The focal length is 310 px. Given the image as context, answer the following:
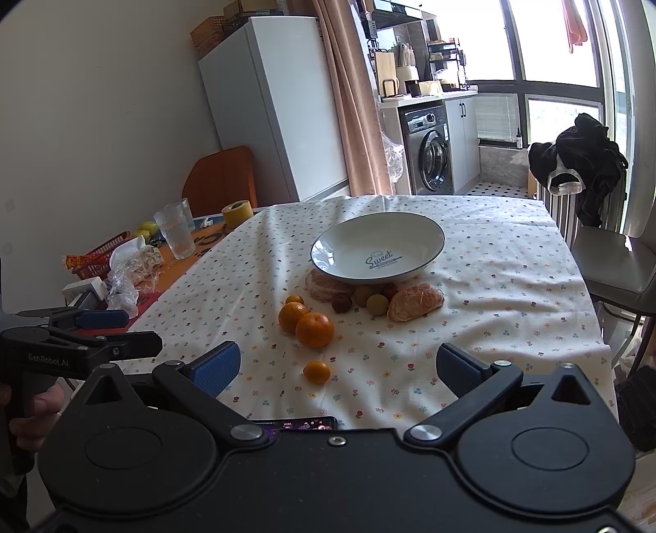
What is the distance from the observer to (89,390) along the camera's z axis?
6.0cm

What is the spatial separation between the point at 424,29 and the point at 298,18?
199.8 centimetres

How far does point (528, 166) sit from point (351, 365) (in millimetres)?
2854

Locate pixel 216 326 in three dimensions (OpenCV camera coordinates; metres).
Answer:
(-0.180, 0.084, 0.425)

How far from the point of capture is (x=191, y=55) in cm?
118.3

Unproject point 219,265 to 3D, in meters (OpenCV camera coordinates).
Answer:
(-0.241, -0.009, 0.592)

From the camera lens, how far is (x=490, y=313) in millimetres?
332

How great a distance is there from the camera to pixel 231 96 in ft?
3.951

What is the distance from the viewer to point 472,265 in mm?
422

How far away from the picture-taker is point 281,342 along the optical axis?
1.213 ft

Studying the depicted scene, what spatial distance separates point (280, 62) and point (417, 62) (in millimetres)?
2051

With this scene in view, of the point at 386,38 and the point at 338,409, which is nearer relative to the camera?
the point at 338,409

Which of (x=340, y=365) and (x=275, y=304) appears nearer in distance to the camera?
(x=340, y=365)

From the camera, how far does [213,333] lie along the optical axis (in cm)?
41.3

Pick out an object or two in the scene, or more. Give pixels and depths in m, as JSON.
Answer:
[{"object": "tablecloth", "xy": [492, 287], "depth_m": 0.371}]

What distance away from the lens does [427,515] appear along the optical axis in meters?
0.034

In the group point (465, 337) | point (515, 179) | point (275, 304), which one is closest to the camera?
point (465, 337)

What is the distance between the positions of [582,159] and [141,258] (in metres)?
1.500
